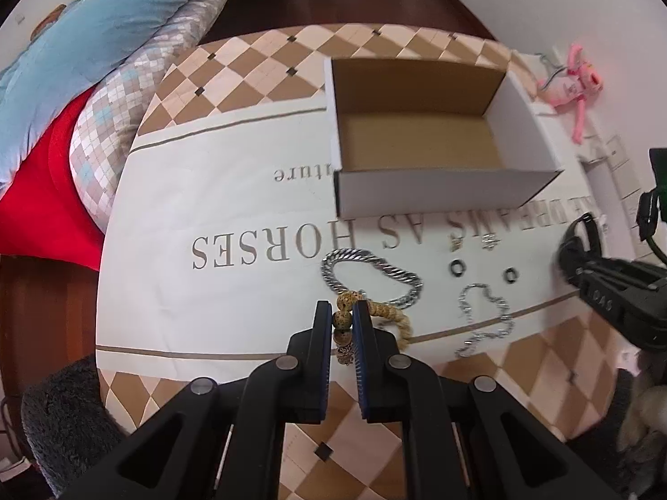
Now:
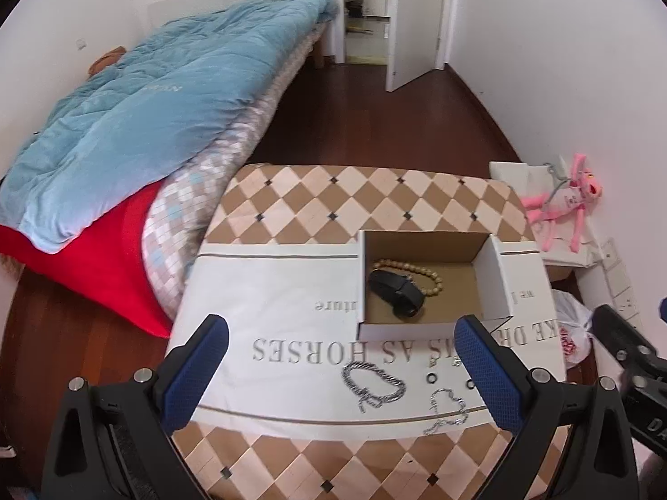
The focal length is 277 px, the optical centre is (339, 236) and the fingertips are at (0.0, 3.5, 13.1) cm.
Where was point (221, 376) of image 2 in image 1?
[154, 304]
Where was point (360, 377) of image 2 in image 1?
[350, 275]
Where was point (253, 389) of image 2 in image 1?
[197, 314]
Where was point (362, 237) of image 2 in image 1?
[328, 68]
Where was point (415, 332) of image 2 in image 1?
[425, 187]
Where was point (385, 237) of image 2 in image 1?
[360, 67]
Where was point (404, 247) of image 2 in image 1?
[390, 84]
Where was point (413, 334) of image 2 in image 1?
[421, 191]
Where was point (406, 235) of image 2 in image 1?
[391, 64]
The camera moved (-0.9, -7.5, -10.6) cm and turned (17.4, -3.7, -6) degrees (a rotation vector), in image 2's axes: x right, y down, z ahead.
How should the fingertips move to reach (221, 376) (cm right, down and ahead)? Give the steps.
In image 1: (154, 304)
Lens distortion: too large to triangulate
Depth ≈ 29.4 cm
Right of the camera ≈ -14.9 cm
Down from the camera ≈ 17.7 cm
From the fingertips = (right, down, depth) − fingertips = (-14.9, 17.7, 29.4) − (0.0, 3.5, 13.1) = (-14.9, 14.2, 16.3) cm
If I closed now, would that point be between the fingertips? no
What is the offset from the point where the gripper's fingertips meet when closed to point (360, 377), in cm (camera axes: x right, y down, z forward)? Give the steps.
In image 1: (350, 275)
Lens distortion: too large to triangulate
Depth ≈ 29.8 cm
Right of the camera ≈ 2.5 cm
Down from the camera ≈ 16.8 cm
From the fingertips = (right, down, depth) − fingertips = (2.5, 16.8, 29.8) − (0.0, 3.5, 13.1) = (2.5, 13.3, 16.7) cm
If I closed now, would that point be between the fingertips? no
